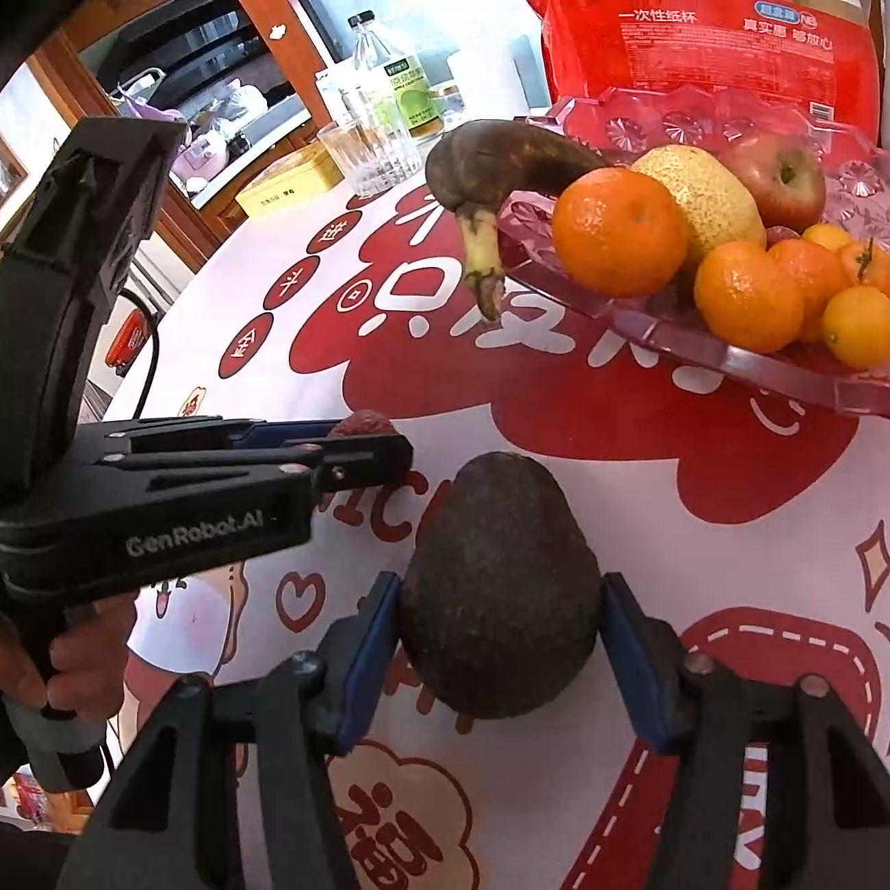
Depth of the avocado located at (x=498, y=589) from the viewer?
9.6 cm
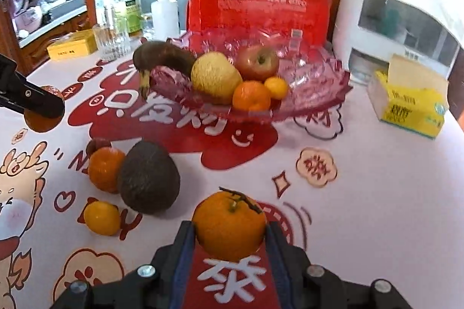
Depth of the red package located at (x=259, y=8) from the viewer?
34.9 cm
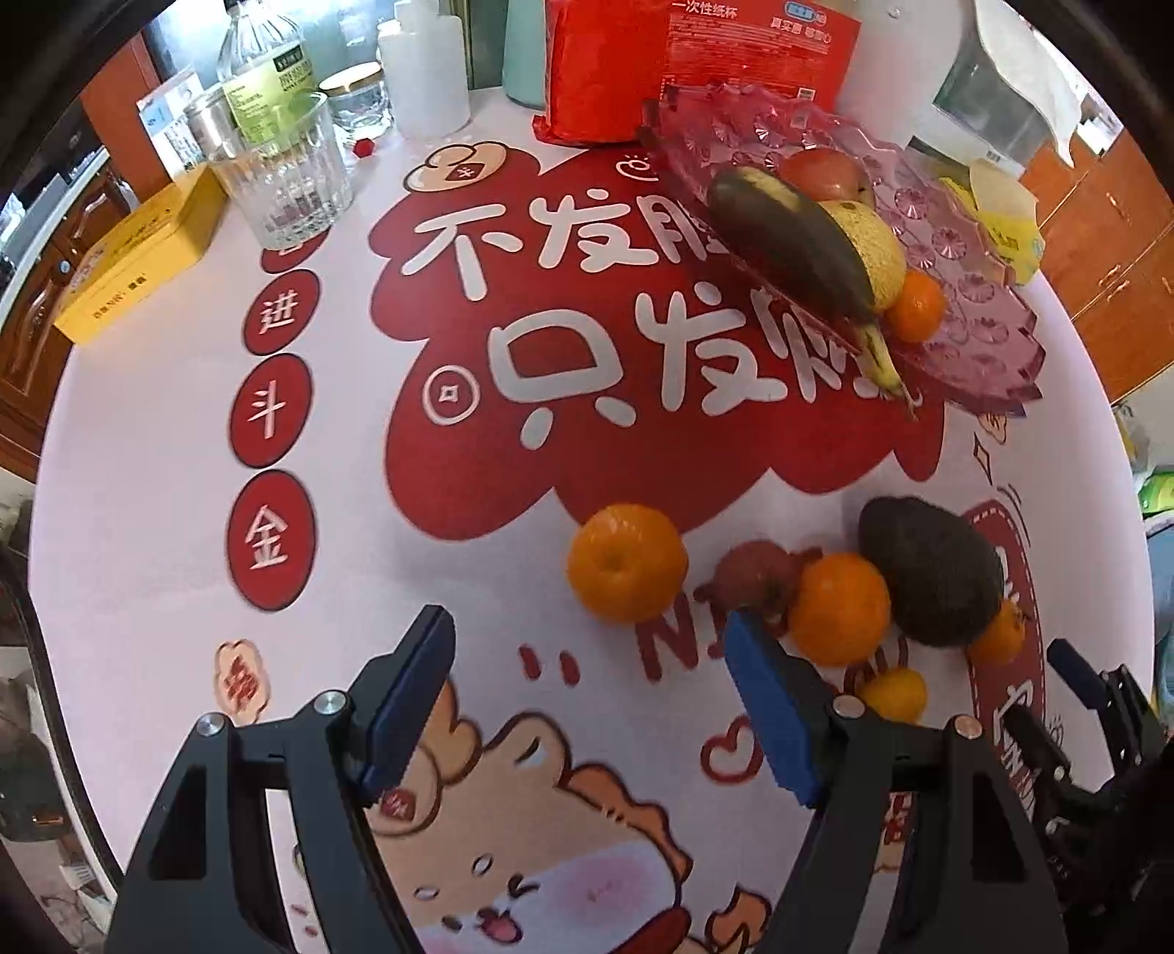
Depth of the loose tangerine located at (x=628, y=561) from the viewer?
14.0 cm
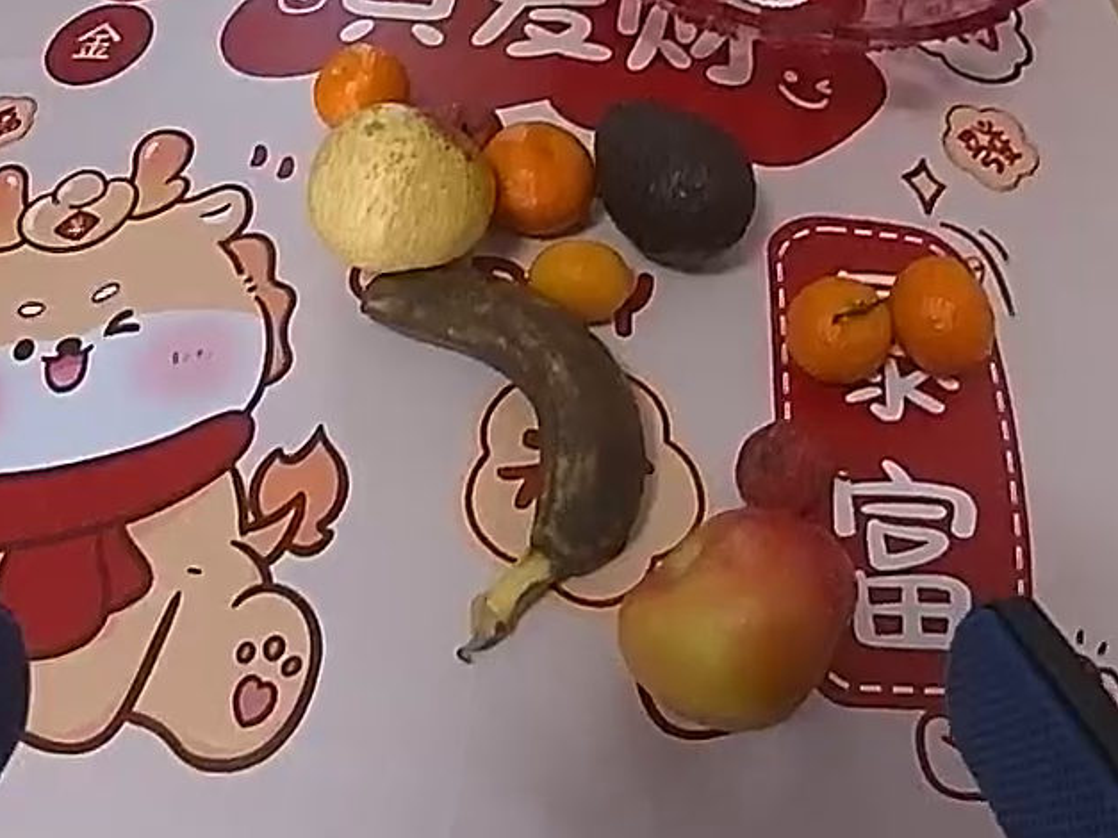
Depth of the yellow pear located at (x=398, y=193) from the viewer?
37.1 cm
